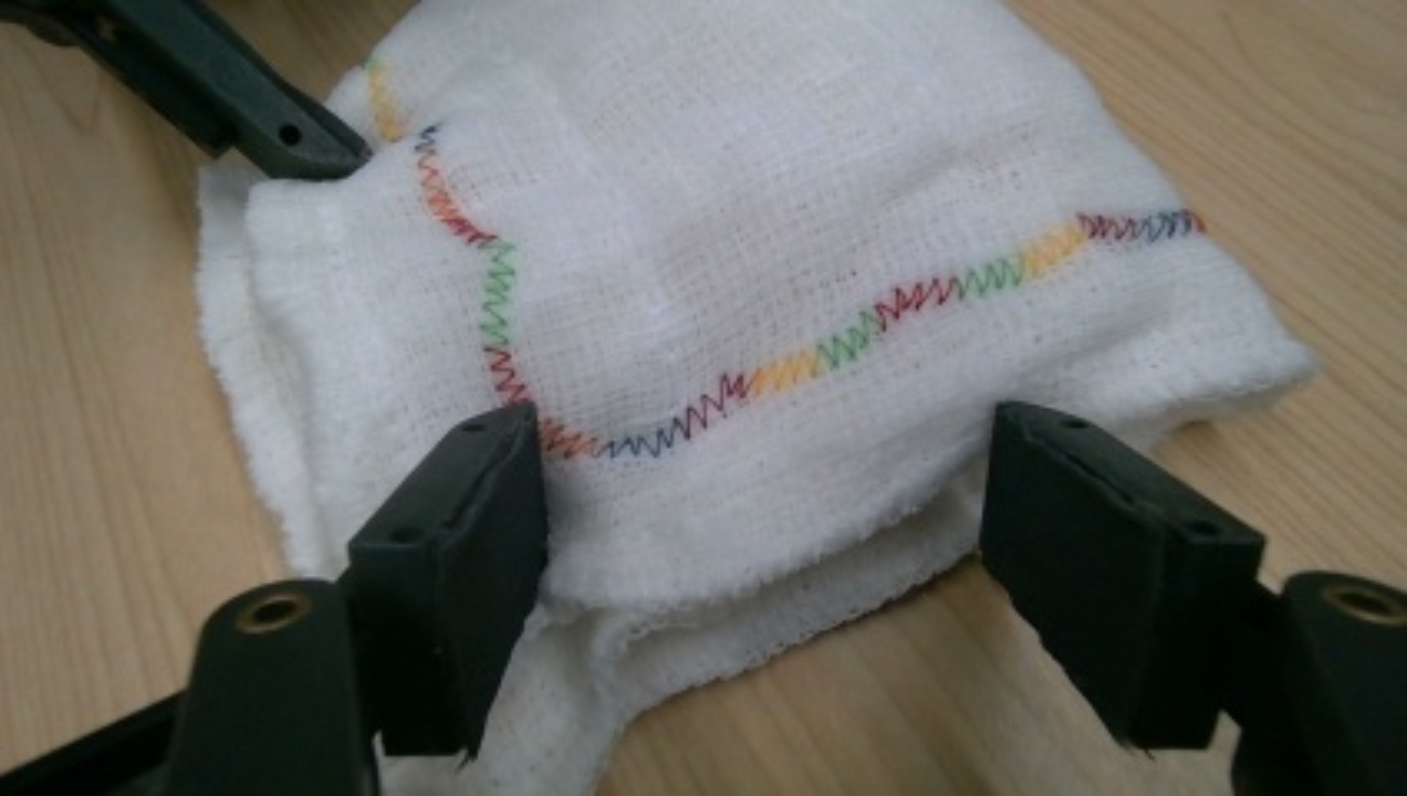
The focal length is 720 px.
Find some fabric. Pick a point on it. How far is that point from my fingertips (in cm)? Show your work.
Where the fingertips would meet: pixel (759, 439), depth ≈ 11.2 cm
Fabric: pixel (754, 227), depth ≈ 10.6 cm
Ahead = object depth − fingertip depth = 10.6 − 11.2 = -0.6 cm
Right of the fingertips ≈ -0.1 cm
Down from the fingertips ≈ -3.2 cm
Distance = √(ahead² + right² + down²) = √((-0.6)² + (-0.1)² + (-3.2)²) = 3.3 cm
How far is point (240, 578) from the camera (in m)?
0.109
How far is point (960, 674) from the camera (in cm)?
10.0
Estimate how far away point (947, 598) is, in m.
0.099
